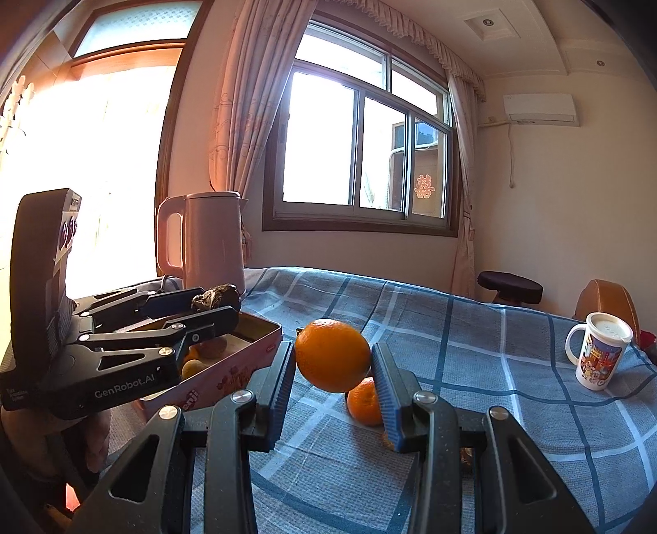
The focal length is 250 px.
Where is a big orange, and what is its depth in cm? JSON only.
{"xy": [334, 356], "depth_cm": 11.1}
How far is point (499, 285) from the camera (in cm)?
165.5
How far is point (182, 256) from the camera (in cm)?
45.7
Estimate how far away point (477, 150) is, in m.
2.07
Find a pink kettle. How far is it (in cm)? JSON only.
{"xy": [210, 232], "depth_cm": 44.2}
